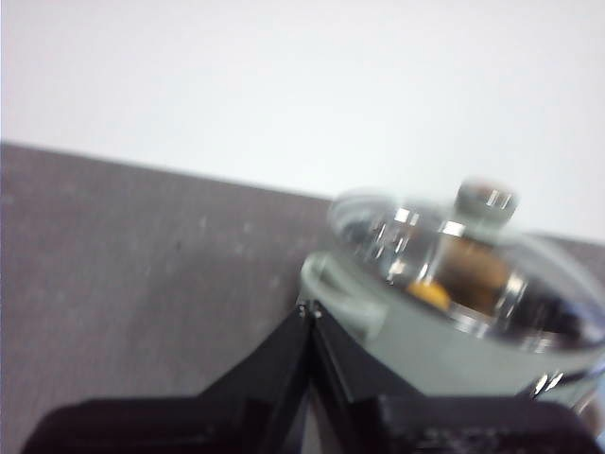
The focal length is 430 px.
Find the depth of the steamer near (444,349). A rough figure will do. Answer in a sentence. The steamer near (444,349) appears at a camera distance of 11 inches.
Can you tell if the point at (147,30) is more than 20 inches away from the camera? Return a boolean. True
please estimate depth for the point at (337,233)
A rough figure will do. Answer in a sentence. The z-distance from the camera to the point at (337,233) is 13 inches.
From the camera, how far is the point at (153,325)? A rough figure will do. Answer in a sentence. The point at (153,325) sits 16 inches from the camera.
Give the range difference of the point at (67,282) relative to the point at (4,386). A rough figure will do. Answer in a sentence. The depth of the point at (67,282) exceeds that of the point at (4,386) by 5 inches.
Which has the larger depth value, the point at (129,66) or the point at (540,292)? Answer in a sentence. Of the point at (129,66) and the point at (540,292), the camera is farther from the point at (129,66).
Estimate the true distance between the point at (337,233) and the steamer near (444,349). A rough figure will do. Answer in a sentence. The steamer near (444,349) lies at a distance from the point at (337,233) of about 5 inches.
